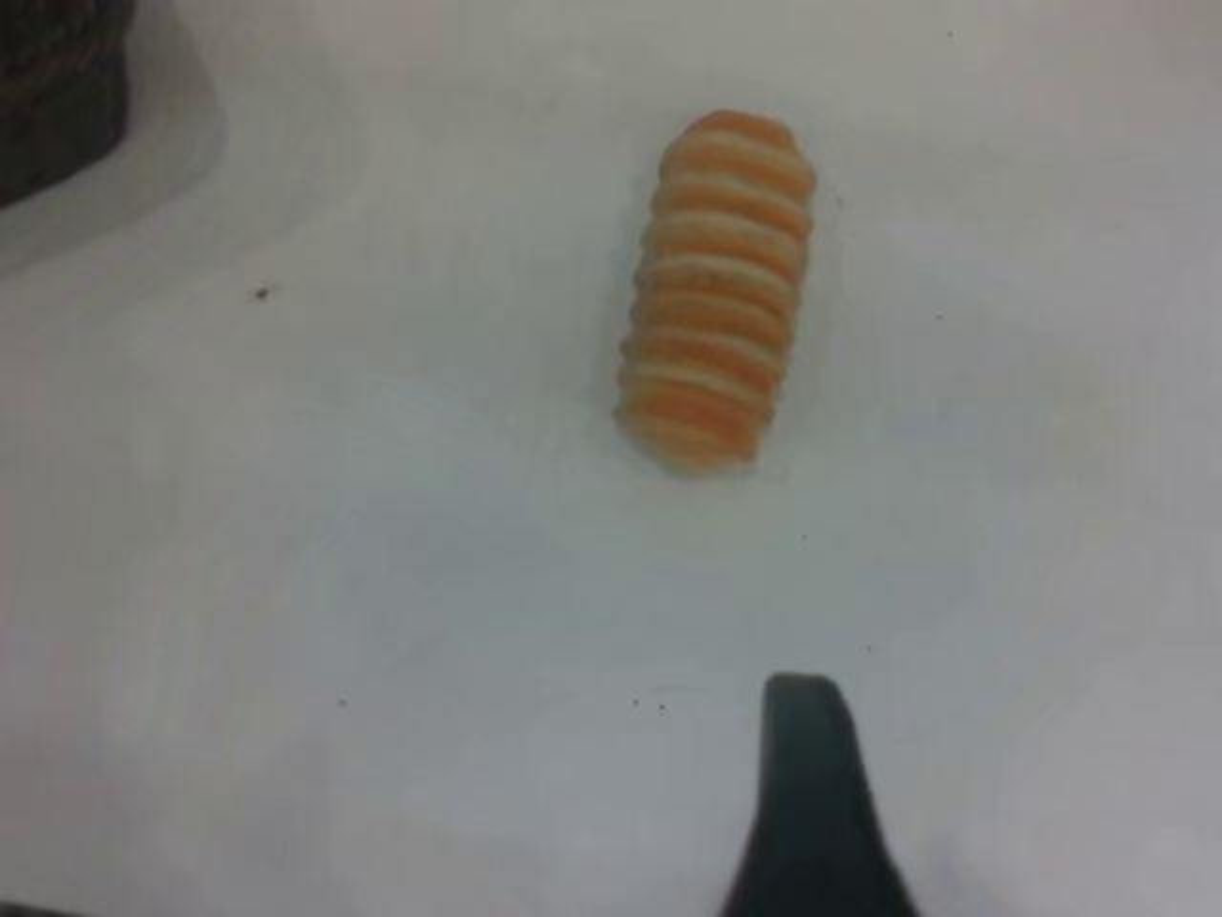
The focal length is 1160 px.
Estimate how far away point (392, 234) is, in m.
0.49
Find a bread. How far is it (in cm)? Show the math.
Pixel: (716, 287)
Edge pixels: (684, 468), (750, 115)
Span in pixels = √((750 - 684)² + (468 - 115)²) = 359 px
Physical span ≈ 14.4 cm
Depth = focal length × physical span / span in pixels = 1160 × 14.4 / 359 = 46.5 cm
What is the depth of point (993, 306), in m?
0.47
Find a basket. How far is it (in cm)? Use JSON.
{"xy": [58, 86], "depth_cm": 44.8}
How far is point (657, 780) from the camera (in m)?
0.41
